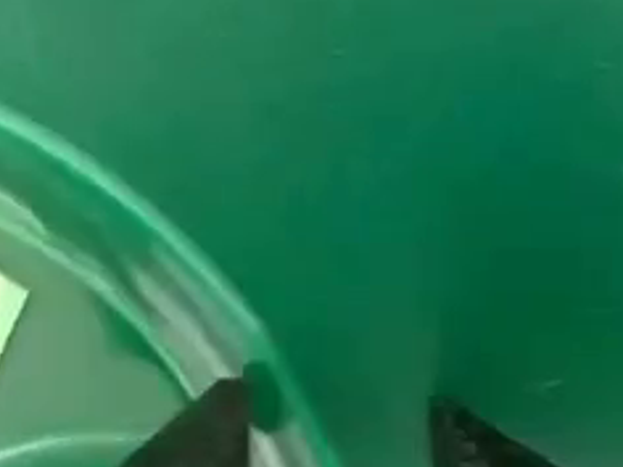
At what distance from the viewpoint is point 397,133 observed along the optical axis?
0.320ft

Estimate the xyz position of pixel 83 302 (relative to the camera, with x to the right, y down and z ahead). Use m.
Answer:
(-0.028, 0.009, 0.104)

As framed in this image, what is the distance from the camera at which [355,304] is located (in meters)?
0.10

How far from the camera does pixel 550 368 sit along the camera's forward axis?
99 millimetres

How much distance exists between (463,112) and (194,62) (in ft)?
0.10

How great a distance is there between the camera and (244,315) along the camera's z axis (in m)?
0.10

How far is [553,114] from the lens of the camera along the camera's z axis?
9.4cm

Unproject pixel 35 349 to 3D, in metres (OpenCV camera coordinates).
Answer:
(-0.035, 0.015, 0.106)

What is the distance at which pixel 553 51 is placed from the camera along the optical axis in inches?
3.66

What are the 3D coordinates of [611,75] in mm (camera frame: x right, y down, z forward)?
(31, -16, 92)

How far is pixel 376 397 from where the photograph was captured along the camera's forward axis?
10.2 centimetres

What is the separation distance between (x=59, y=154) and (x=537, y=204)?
0.06m

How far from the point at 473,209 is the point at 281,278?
2.3 centimetres

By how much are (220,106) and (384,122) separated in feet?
0.06

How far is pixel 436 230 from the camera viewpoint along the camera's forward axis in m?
0.10

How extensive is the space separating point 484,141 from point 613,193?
0.01m

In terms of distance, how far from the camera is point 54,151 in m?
0.10

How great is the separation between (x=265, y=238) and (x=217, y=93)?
18mm
